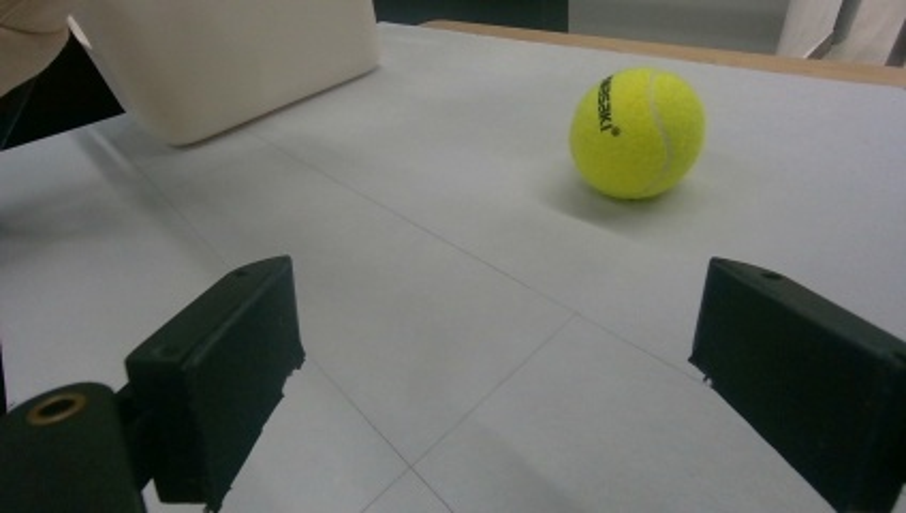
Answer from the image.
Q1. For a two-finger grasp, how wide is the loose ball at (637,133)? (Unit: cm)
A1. 6 centimetres, roughly.

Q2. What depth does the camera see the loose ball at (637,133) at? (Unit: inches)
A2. I'd say 9 inches.

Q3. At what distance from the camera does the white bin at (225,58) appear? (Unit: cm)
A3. I'd estimate 38 centimetres.

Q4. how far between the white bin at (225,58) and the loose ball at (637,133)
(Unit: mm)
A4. It comes to 336 millimetres.

